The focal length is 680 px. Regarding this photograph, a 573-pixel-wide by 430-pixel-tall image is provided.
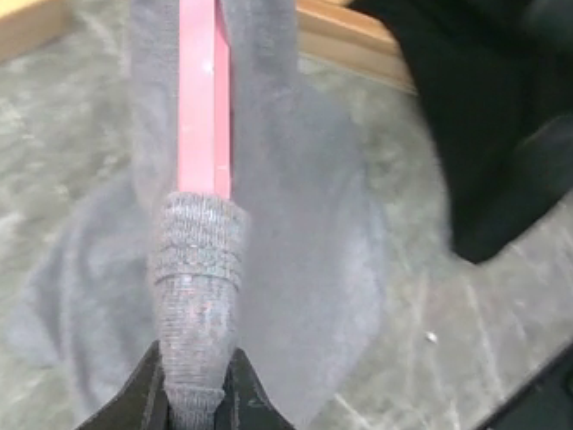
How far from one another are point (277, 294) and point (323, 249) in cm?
5.4

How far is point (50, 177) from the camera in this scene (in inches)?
18.14

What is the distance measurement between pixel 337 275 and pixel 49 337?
0.212 meters

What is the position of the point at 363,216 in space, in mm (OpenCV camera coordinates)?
(59, 2, 534)

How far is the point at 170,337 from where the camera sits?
0.112 meters

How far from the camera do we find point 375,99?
0.575m

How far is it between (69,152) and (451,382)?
1.077 ft

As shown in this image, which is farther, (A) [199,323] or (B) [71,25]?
(B) [71,25]

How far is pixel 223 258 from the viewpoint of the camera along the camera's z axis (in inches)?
4.54

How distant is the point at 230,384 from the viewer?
0.372 ft

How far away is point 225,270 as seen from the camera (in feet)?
0.377

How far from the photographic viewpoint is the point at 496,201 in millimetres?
491

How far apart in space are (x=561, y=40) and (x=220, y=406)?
23.6 centimetres

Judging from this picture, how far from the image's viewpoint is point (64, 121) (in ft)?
1.568

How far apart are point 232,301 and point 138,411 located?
26mm

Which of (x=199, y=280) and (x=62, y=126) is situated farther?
(x=62, y=126)

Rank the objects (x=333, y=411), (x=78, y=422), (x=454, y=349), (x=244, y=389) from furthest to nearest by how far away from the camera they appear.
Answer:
(x=454, y=349) → (x=333, y=411) → (x=78, y=422) → (x=244, y=389)

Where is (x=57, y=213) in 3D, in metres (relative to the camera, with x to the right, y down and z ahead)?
(-0.157, -0.001, 0.454)

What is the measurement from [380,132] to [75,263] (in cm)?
26.8

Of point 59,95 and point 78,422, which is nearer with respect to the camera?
point 78,422

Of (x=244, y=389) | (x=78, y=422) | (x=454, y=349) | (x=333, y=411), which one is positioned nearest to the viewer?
(x=244, y=389)

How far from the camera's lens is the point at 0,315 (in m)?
0.419

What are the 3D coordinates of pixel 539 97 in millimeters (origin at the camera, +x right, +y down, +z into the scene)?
(170, -78, 478)
